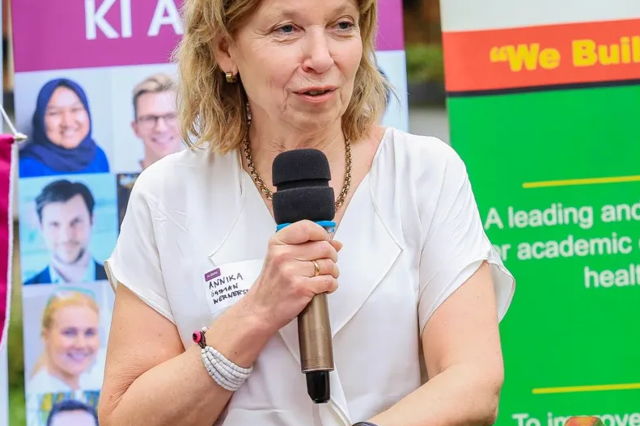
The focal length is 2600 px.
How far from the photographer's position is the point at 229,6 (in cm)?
415

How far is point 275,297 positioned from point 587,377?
3.92 meters

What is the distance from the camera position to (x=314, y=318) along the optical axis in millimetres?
3664

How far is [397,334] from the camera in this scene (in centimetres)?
410

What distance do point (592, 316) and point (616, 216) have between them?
298 mm

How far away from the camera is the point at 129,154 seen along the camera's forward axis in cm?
765

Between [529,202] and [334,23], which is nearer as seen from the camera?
[334,23]

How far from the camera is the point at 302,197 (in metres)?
3.80

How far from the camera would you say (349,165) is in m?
4.35

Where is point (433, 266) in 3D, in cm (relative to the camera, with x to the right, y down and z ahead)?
(18, 9, 418)

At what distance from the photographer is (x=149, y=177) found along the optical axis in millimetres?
4397

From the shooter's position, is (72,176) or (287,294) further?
(72,176)

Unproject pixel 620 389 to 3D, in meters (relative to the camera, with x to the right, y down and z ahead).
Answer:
(0.87, 0.51, 7.50)

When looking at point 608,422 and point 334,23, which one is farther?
point 608,422

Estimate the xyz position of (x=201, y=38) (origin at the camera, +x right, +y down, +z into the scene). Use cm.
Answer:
(-20, -29, 436)

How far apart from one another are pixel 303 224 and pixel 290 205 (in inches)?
6.0

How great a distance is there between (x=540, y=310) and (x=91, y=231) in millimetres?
1328

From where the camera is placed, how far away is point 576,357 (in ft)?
24.7

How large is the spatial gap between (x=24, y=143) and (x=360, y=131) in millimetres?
3277

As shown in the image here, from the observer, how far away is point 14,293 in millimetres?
7637

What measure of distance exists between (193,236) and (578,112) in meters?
3.48
